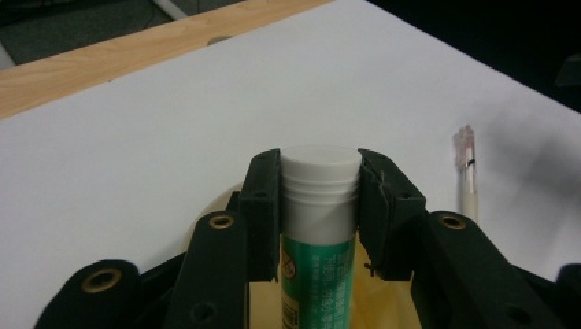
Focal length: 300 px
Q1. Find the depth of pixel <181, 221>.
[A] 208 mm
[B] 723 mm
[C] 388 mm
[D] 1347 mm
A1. [A] 208 mm

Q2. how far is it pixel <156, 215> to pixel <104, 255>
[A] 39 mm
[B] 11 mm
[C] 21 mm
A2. [A] 39 mm

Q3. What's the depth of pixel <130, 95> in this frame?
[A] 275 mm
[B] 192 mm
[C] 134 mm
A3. [A] 275 mm

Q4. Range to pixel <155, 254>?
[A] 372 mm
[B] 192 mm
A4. [B] 192 mm

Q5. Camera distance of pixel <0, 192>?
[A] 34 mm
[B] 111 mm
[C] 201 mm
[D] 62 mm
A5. [C] 201 mm

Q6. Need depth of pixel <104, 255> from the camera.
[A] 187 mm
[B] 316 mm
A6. [A] 187 mm

